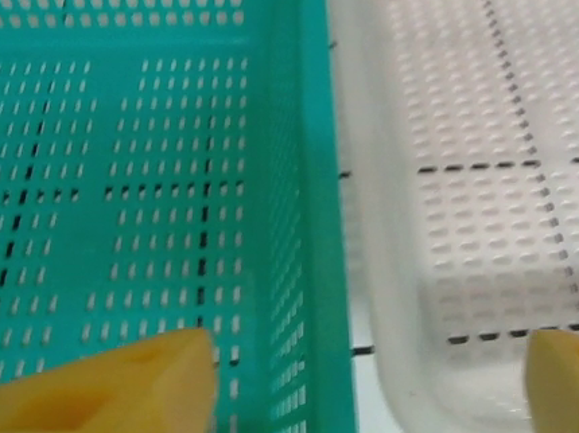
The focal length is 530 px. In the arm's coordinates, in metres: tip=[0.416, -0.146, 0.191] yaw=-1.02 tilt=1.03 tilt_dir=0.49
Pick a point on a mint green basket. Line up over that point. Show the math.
Mint green basket: at (136, 171)
Going straight down, the gripper lands at: (343, 411)
Gap right in the image ≈ -0.114 m
Gap up in the image ≈ 0.135 m
Image right, in the arm's axes = (cos(yaw), sin(yaw)) = (cos(-1.02), sin(-1.02)) = (0.523, -0.852)
Image up, in the arm's axes = (-sin(yaw), cos(yaw)) = (0.852, 0.523)
Move = gap right · image right + gap up · image up = -0.114 · (0.523, -0.852) + 0.135 · (0.852, 0.523) = (0.055, 0.168) m
Goal = tip + move = (0.416, -0.146) + (0.055, 0.168) = (0.471, 0.022) m
Distance to move = √(0.055² + 0.168²) = 0.177 m
Lined up before the move (within 0.02 m)? 0.177 ≥ 0.02, so no
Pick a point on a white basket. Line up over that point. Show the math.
White basket: at (563, 10)
Going straight down, the gripper lands at: (343, 411)
Gap right in the image ≈ 0.161 m
Gap up in the image ≈ 0.284 m
Image right, in the arm's axes = (cos(yaw), sin(yaw)) = (cos(-1.02), sin(-1.02)) = (0.523, -0.852)
Image up, in the arm's axes = (-sin(yaw), cos(yaw)) = (0.852, 0.523)
Move = gap right · image right + gap up · image up = 0.161 · (0.523, -0.852) + 0.284 · (0.852, 0.523) = (0.326, 0.011) m
Goal = tip + move = (0.416, -0.146) + (0.326, 0.011) = (0.742, -0.135) m
Distance to move = √(0.326² + 0.011²) = 0.326 m
Lined up before the move (within 0.02 m)? 0.326 ≥ 0.02, so no
